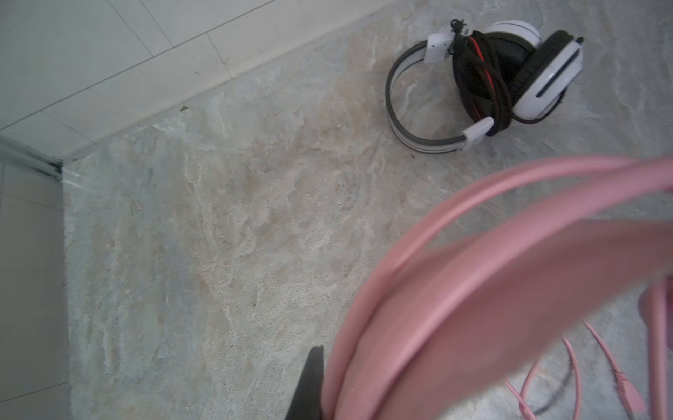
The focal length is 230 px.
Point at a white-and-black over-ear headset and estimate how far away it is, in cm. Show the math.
Position in the image: (515, 73)
Endpoints: (469, 34), (504, 128)
Size in the image = √((504 − 469)² + (128 − 34)²) = 100 px
Real size ≈ 12.4 cm
Depth = focal length × real size / size in the image = 230 × 12.4 / 100 = 28.5 cm
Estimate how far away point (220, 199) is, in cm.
38.9
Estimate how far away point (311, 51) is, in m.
0.45
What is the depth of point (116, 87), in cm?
41.5
